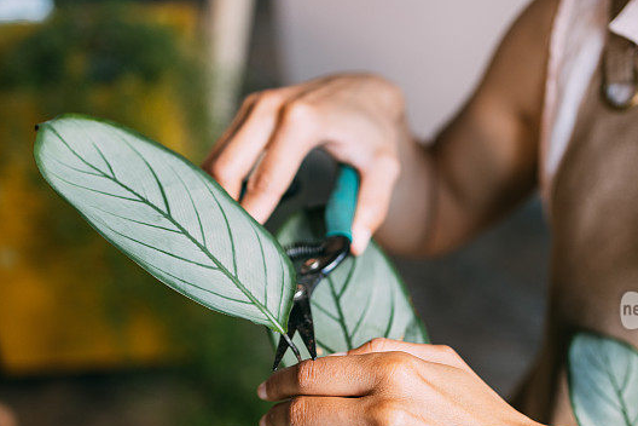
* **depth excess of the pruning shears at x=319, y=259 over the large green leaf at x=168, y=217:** 10.7 cm
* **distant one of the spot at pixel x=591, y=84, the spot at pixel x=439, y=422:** the spot at pixel x=591, y=84
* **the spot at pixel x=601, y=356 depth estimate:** 60.4 cm
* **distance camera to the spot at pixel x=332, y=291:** 60.2 cm
